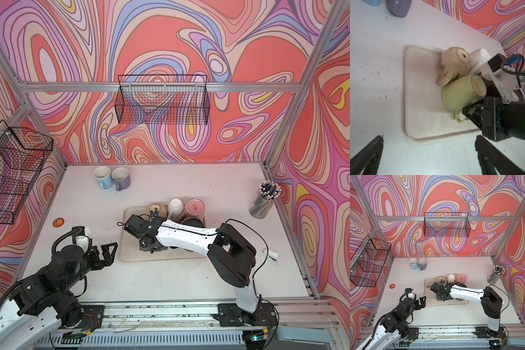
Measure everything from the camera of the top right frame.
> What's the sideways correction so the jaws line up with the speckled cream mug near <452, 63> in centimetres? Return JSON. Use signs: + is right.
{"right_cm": 6.8}
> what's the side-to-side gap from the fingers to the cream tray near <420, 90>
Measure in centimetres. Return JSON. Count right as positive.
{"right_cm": -2.3}
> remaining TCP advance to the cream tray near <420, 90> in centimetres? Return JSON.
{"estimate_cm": 18.5}
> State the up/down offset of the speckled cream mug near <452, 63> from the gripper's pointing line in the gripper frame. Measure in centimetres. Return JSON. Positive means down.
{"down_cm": -1.6}
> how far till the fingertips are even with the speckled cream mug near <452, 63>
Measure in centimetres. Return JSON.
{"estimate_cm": 21.1}
